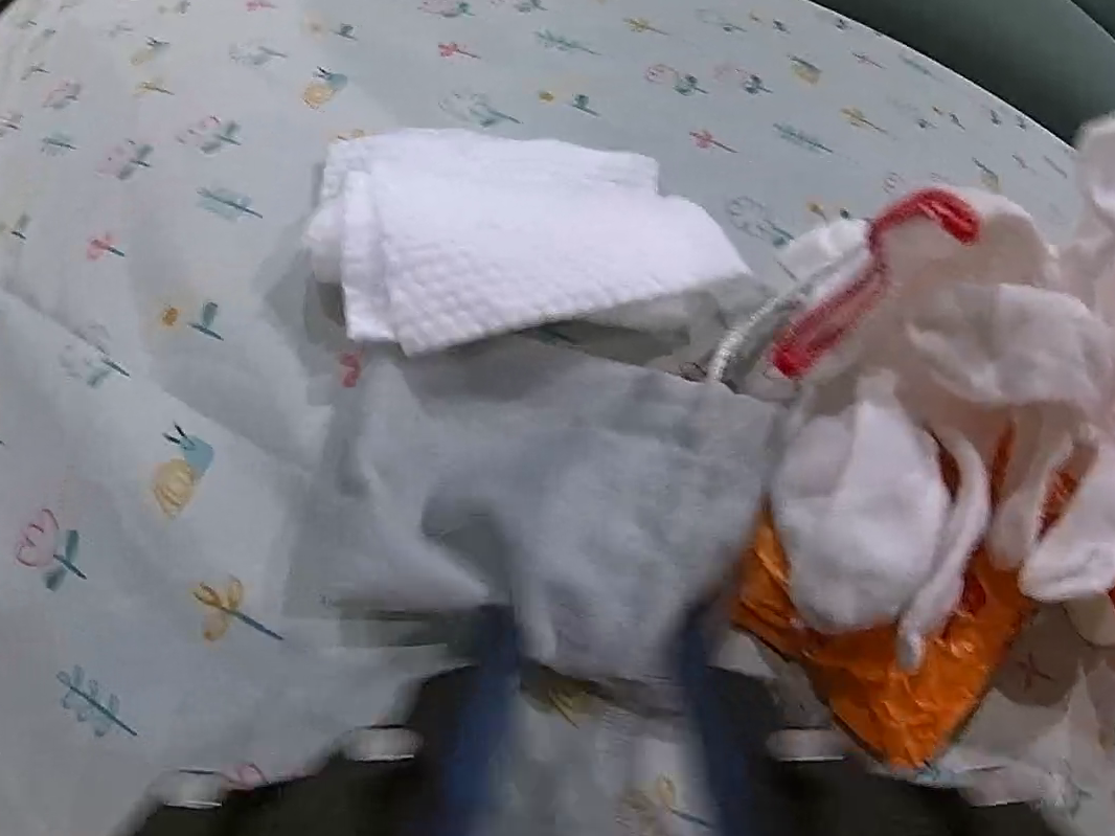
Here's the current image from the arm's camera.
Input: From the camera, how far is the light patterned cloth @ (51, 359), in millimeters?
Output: 125 mm.
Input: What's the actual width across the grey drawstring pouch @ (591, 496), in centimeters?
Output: 5.4 cm.
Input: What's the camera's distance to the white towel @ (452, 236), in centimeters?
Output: 13.7 cm.
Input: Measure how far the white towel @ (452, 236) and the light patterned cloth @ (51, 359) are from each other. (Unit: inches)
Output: 4.5 in.
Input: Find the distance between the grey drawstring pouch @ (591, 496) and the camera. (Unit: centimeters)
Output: 12.6 cm.
